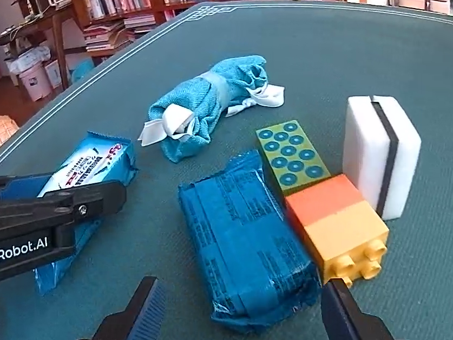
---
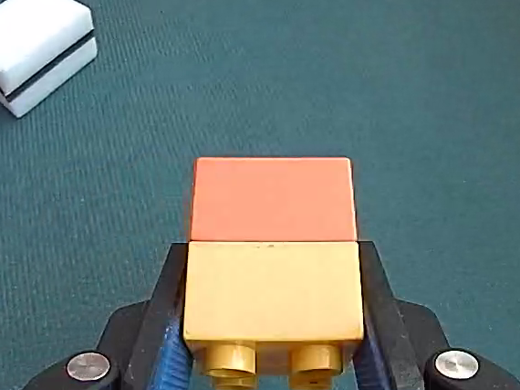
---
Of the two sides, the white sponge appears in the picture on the left.
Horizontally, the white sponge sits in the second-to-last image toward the right.
